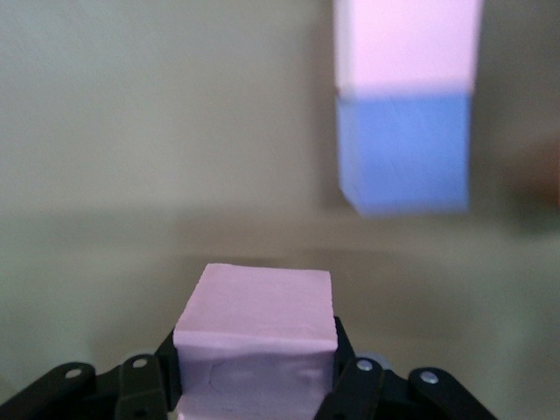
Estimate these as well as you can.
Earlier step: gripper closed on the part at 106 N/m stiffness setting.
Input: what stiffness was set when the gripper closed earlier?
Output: It was set to 106 N/m.
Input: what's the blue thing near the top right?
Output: A blue block
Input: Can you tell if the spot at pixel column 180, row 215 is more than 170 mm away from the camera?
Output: Yes.
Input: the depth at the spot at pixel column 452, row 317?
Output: 277 mm.
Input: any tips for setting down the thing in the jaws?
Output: Keep it level, release gently
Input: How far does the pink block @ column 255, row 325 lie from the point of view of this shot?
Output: 131 mm.
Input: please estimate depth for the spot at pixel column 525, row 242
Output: 256 mm.
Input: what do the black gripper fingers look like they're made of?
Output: Black plastic, with metal screws
